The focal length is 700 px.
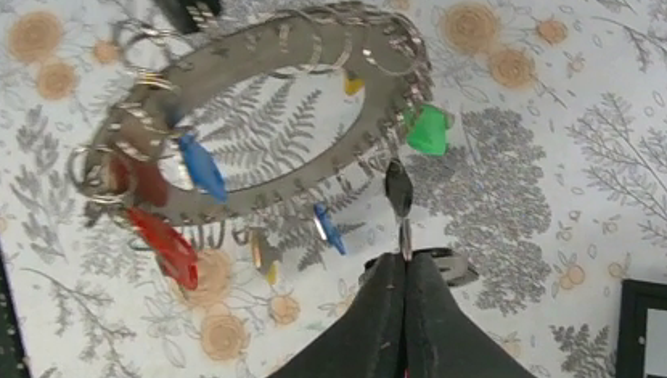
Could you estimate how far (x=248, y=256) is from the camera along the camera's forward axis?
0.439 m

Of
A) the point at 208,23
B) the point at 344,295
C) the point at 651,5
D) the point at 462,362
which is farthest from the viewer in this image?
the point at 651,5

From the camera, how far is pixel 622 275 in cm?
40.1

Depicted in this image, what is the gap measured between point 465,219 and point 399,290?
1.040ft

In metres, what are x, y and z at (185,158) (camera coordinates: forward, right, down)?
(0.259, -0.052, -0.011)

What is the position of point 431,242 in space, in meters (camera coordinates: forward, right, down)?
(0.425, 0.061, 0.033)

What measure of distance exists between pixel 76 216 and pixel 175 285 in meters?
0.082

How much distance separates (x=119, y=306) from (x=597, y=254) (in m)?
0.293

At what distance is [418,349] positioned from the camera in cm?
9.2

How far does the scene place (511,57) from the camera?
1.487ft

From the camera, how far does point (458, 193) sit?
0.431 m

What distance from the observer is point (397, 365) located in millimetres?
92

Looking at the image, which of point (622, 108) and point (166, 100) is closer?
point (166, 100)

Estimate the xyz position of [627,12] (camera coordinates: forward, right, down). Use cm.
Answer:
(45.2, 20.0, -12.0)

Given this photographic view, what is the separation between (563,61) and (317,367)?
0.407 meters

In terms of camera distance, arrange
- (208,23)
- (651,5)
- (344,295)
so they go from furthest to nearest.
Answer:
(651,5), (344,295), (208,23)

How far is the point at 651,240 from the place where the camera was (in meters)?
0.405

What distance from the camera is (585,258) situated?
0.408 m

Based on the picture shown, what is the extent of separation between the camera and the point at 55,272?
1.491ft

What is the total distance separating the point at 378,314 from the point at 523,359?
319 mm

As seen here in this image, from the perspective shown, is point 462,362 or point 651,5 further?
point 651,5

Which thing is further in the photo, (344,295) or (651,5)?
(651,5)

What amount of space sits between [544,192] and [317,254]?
0.146 m
